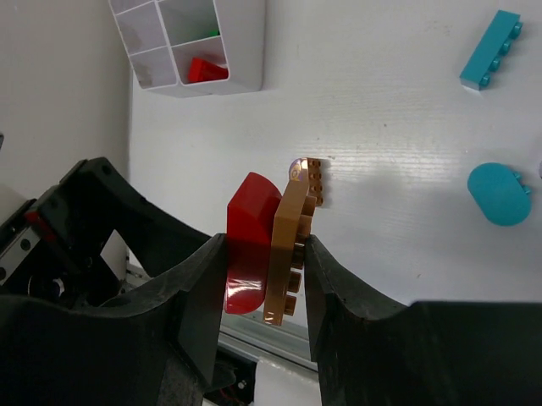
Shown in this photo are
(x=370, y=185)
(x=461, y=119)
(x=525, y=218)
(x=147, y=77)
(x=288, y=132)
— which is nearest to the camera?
(x=525, y=218)

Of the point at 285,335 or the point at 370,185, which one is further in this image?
the point at 285,335

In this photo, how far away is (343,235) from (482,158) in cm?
17.8

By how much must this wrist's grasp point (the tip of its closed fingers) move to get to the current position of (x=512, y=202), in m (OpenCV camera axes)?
(0.223, -0.017, 0.155)

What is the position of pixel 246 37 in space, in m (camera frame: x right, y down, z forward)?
(-0.042, -0.216, 0.438)

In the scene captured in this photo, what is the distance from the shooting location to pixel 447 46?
13.88 inches

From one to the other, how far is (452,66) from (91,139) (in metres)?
0.629

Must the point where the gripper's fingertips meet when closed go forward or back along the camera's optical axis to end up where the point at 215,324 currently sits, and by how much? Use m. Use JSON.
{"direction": "back", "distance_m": 0.031}

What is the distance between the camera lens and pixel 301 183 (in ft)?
0.514

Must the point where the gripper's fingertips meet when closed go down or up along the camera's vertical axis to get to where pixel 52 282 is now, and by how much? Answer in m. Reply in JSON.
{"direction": "down", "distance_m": 0.028}

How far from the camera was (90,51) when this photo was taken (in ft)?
2.063

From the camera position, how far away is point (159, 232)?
0.754ft

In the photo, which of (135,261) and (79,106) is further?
(135,261)

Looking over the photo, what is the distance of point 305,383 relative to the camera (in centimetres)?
46.3

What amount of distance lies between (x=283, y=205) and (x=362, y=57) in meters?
0.335

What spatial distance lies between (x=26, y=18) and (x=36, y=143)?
204 millimetres

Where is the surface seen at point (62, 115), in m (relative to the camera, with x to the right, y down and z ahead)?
(-0.395, -0.156, 0.600)

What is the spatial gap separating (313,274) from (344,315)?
3.6 cm

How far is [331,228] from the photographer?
437 millimetres

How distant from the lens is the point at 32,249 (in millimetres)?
177

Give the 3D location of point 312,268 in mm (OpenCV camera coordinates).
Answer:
(11, 22, 108)

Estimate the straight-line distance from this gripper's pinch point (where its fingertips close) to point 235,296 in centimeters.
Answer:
3.0

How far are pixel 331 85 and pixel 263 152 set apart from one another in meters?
0.134

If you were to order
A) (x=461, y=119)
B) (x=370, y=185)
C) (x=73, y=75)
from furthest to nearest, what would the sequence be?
(x=73, y=75) > (x=370, y=185) > (x=461, y=119)

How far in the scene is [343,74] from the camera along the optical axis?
1.368 ft

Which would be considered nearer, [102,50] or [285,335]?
[285,335]

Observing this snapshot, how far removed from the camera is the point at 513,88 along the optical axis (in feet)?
1.063
